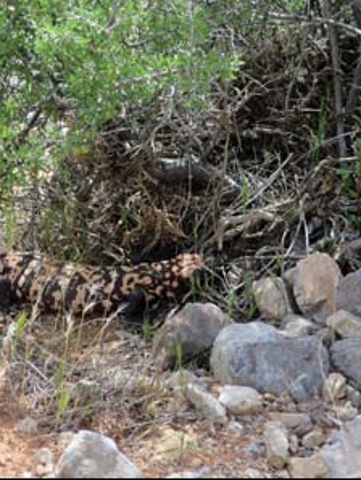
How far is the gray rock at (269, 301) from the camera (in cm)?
448.8
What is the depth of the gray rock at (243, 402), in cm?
386.1
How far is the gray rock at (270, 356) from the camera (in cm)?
399.0
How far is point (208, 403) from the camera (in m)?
3.84
